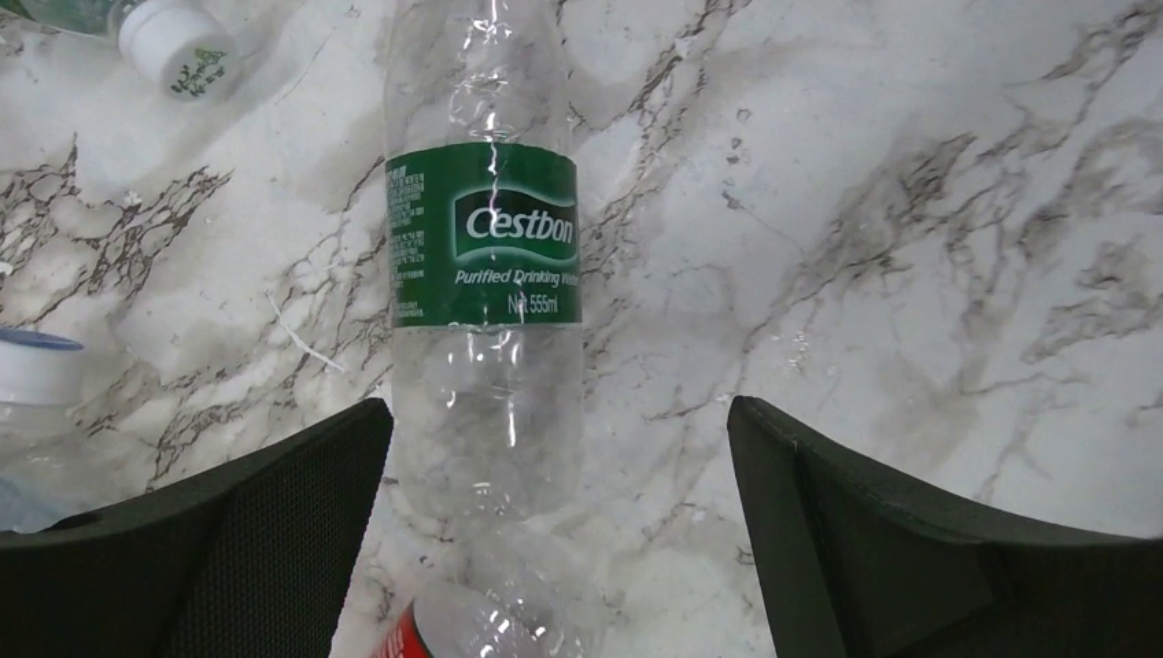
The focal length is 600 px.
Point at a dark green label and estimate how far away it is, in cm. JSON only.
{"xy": [482, 198], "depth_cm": 17.7}
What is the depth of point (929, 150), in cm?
25.2
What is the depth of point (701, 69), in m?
0.243
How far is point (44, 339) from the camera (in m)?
0.199
